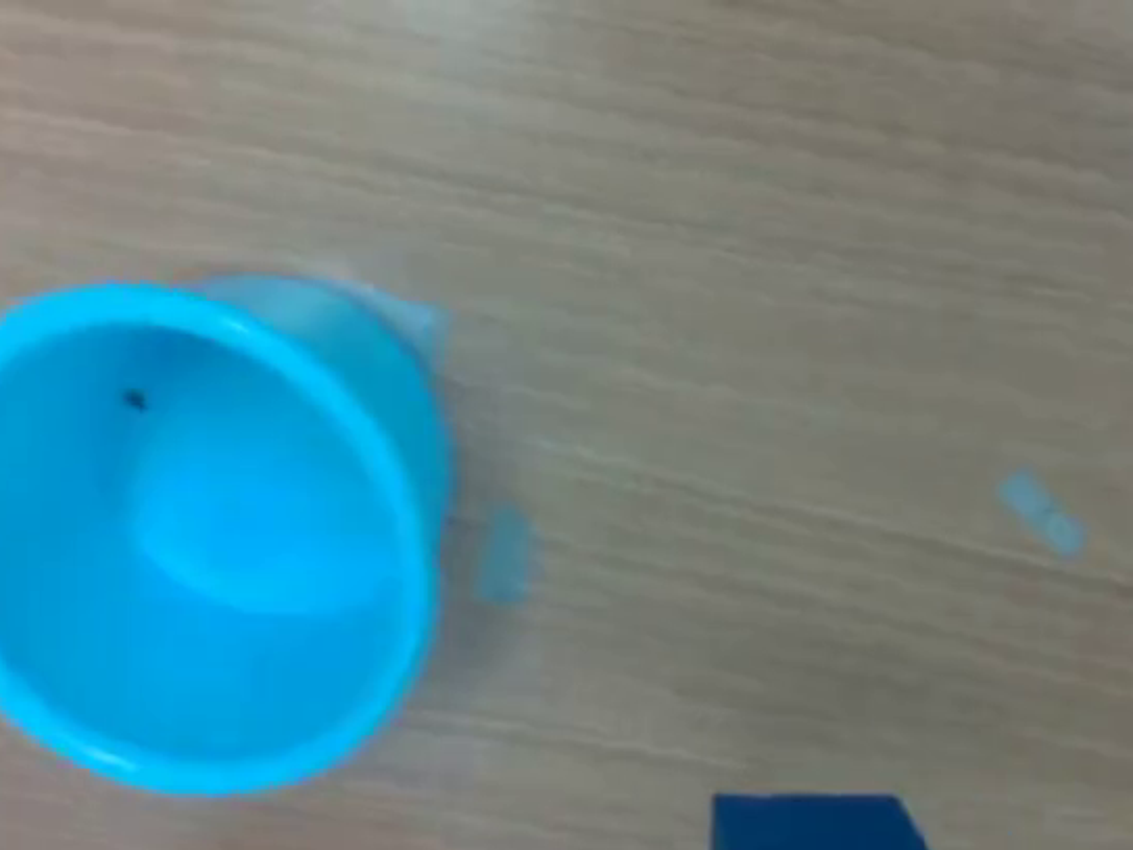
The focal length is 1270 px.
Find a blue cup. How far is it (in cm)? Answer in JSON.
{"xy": [182, 489], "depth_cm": 30.5}
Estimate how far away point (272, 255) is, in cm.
29.0
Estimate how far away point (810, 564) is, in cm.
30.5
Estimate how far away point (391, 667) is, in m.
0.240
